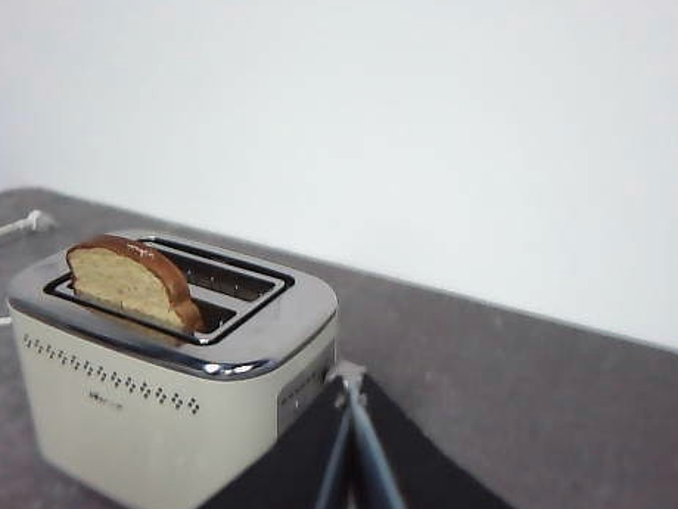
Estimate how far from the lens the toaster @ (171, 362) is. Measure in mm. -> 442 mm
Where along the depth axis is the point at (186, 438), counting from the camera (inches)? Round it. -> 18 in
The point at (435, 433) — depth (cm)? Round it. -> 64 cm
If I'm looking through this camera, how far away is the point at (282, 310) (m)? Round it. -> 0.49 m
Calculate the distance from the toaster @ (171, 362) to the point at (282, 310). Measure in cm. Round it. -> 9 cm
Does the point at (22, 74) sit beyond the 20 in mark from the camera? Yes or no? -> Yes
